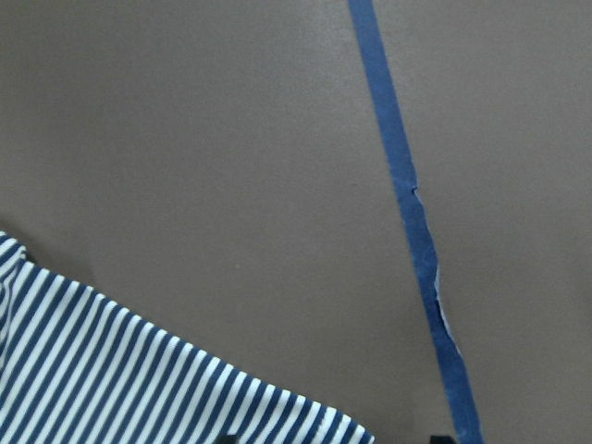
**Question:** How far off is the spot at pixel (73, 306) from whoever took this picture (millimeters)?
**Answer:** Looks like 182 mm.

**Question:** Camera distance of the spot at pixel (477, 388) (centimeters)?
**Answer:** The depth is 16.8 cm.

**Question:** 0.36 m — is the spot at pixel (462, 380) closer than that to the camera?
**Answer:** yep

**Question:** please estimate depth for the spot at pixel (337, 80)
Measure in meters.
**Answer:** Approximately 0.185 m.

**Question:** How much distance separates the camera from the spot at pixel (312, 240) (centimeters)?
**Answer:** 17.9 cm, roughly.

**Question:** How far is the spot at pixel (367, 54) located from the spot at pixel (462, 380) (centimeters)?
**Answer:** They're about 14.0 cm apart.

